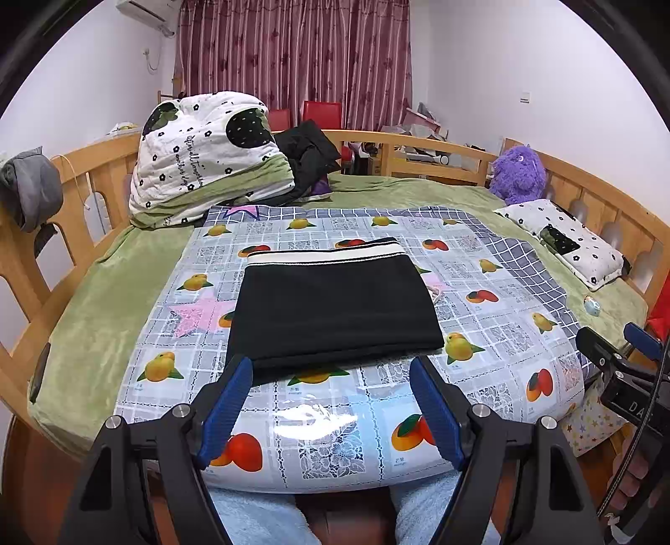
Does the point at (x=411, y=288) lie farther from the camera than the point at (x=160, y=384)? Yep
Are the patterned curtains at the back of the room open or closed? Drawn closed
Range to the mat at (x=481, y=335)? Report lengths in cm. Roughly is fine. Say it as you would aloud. Forty-one centimetres
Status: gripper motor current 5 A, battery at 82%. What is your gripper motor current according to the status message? My gripper motor current is 5 A.
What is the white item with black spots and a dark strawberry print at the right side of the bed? It is a pillow.
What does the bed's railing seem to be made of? Light-coloured wood
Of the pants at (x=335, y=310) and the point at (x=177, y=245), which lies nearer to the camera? The pants at (x=335, y=310)
